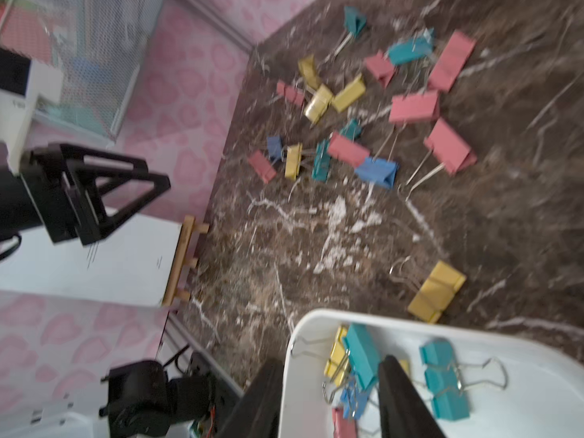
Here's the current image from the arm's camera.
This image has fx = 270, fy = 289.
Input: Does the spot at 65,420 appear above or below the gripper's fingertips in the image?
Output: below
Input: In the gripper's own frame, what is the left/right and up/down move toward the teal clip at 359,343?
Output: 3.0 centimetres right, 12.3 centimetres down
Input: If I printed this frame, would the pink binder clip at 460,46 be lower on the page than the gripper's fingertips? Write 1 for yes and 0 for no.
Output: 0
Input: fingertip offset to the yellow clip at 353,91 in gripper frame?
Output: 3.8 centimetres right, 7.1 centimetres up, 36.6 centimetres forward
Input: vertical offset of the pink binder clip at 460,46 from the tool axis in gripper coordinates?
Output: 11.6 centimetres up
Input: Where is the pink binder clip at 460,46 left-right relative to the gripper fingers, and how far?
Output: 14.0 centimetres right
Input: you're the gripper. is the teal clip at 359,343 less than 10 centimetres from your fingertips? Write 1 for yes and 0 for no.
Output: 0
